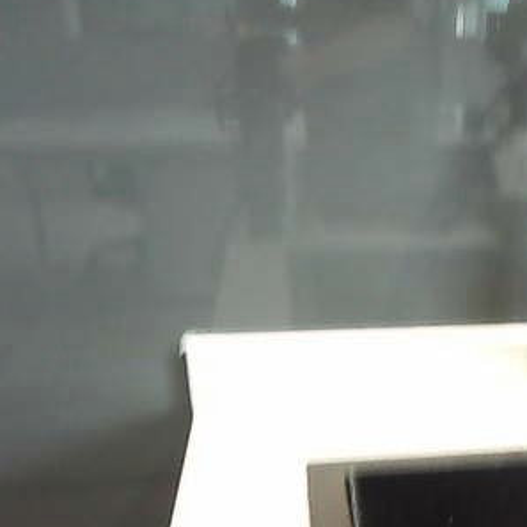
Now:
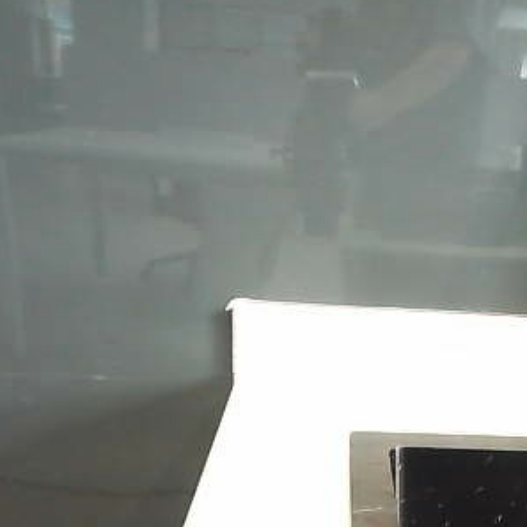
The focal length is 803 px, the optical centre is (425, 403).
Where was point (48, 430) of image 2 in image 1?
[20, 473]
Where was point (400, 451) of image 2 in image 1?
[353, 480]
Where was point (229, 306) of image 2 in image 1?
[182, 344]
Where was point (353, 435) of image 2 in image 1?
[310, 467]
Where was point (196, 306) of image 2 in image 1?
[149, 345]
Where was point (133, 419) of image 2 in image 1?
[101, 455]
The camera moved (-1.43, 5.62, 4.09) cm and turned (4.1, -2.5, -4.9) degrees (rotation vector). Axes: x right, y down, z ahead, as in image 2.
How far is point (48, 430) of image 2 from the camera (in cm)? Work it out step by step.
In image 1: (20, 473)
Lens distortion: small
Without the rotation = (20, 473) rotated by (-4.1, 2.5, 4.9) degrees = (53, 496)
Parallax in y = 496 - 430 = 66 px
Pixels from centre = 496 - 403 = 93 px
Depth = (focal length * move down - pixels from centre * move ahead) / parallax = (803 * 5.62 - 93 * 4.09) / 66 = (4512.86 - 380.37) / 66 = 4132.49 / 66 = 62.6 cm
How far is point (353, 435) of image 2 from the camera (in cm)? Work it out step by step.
In image 1: (310, 467)
Lens distortion: small
Without the rotation = (310, 467) rotated by (-4.1, 2.5, 4.9) degrees = (337, 516)
Parallax in y = 516 - 435 = 81 px
Pixels from centre = 516 - 403 = 113 px
Depth = (focal length * move down - pixels from centre * move ahead) / parallax = (803 * 5.62 - 113 * 4.09) / 81 = (4512.86 - 462.17) / 81 = 4050.69 / 81 = 50.0 cm
